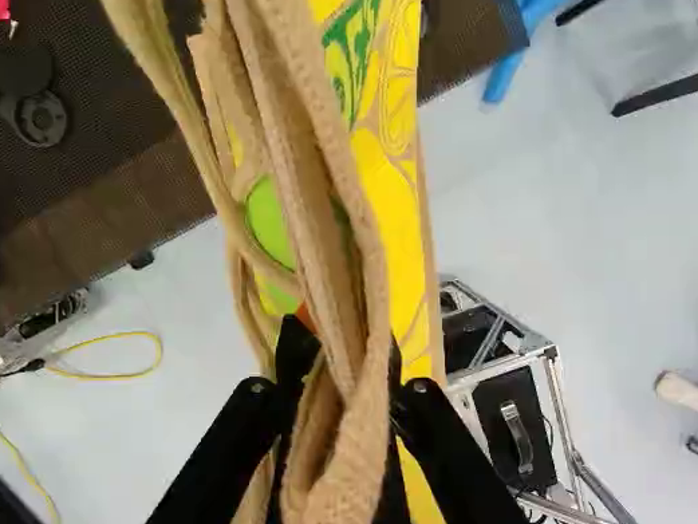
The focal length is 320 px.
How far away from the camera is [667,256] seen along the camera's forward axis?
1196 millimetres

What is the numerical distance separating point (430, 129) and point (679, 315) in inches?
47.80

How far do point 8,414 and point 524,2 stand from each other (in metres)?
2.274

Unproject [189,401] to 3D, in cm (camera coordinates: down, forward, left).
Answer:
(53.3, 121.6, 61.1)

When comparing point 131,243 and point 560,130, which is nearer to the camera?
point 131,243

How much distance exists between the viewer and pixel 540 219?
3.733ft

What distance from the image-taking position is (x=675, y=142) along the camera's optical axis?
1103 mm

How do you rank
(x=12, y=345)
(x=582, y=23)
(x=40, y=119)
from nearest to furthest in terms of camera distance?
(x=40, y=119), (x=12, y=345), (x=582, y=23)

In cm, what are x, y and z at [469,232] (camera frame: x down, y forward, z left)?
(-10.4, 113.4, -42.1)

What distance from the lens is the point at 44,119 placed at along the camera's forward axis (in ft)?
1.262

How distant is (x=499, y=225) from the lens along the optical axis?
1.135m

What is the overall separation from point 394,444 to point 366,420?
0.013 meters

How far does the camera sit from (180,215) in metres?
0.432

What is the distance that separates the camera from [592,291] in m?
1.211

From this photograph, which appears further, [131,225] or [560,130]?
[560,130]

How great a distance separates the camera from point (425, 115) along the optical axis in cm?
103.1

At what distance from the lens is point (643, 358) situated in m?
1.291

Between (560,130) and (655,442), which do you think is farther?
(655,442)

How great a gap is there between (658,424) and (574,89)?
1.407 metres

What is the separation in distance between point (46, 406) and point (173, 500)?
1.651m

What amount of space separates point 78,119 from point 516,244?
122.1 cm

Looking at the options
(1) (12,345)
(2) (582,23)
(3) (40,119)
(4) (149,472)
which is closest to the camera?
(3) (40,119)

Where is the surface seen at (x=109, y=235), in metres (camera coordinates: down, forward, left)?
(-0.037, 0.431, 0.335)
